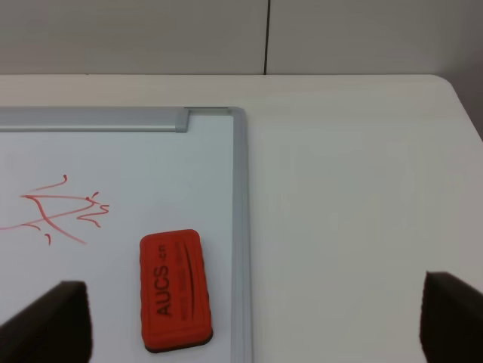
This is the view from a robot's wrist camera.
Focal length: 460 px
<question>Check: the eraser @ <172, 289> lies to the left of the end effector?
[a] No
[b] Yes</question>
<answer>b</answer>
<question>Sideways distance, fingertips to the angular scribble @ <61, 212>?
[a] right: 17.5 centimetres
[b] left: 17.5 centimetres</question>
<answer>b</answer>
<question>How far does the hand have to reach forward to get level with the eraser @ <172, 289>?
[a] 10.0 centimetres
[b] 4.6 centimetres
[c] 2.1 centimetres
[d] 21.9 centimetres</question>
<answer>d</answer>
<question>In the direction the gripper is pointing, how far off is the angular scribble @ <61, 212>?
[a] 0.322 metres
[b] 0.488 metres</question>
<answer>a</answer>
